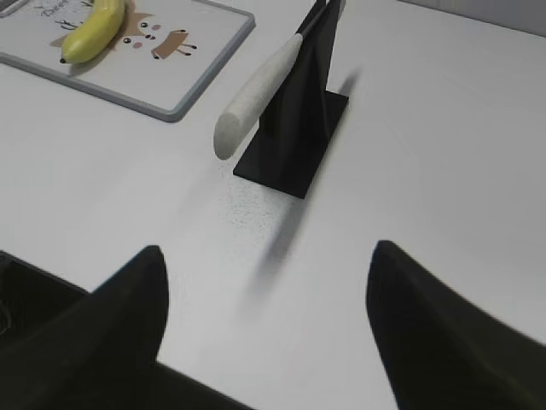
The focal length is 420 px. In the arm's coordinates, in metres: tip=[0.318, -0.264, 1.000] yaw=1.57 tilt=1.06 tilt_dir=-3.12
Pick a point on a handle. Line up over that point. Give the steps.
Handle: at (256, 91)
Where the gripper would land: below the image
Error right in the image ≈ -0.009 m
Error up in the image ≈ 0.172 m
Image right, in the arm's axes = (cos(yaw), sin(yaw)) = (cos(1.57), sin(1.57)) = (0.001, 1.000)
Image up, in the arm's axes = (-sin(yaw), cos(yaw)) = (-1.000, 0.001)
Move = error right · image right + error up · image up = -0.009 · (0.001, 1.000) + 0.172 · (-1.000, 0.001) = (-0.172, -0.009) m
Goal = tip + move = (0.318, -0.264) + (-0.172, -0.009) = (0.146, -0.273) m
Length of the move = √((-0.172)² + (-0.009)²) = 0.172 m
Lined up to begin with (within 0.02 m)? 0.172 ≥ 0.02, so no
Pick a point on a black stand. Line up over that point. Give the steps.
Black stand: at (294, 137)
Where the gripper would land: below the image
Error right in the image ≈ 0.023 m
Error up in the image ≈ 0.233 m
Image right, in the arm's axes = (cos(yaw), sin(yaw)) = (cos(1.57), sin(1.57)) = (0.001, 1.000)
Image up, in the arm's axes = (-sin(yaw), cos(yaw)) = (-1.000, 0.001)
Move = error right · image right + error up · image up = 0.023 · (0.001, 1.000) + 0.233 · (-1.000, 0.001) = (-0.233, 0.023) m
Goal = tip + move = (0.318, -0.264) + (-0.233, 0.023) = (0.085, -0.241) m
Length of the move = √((-0.233)² + 0.023²) = 0.234 m
Lined up to begin with (within 0.02 m)? 0.234 ≥ 0.02, so no
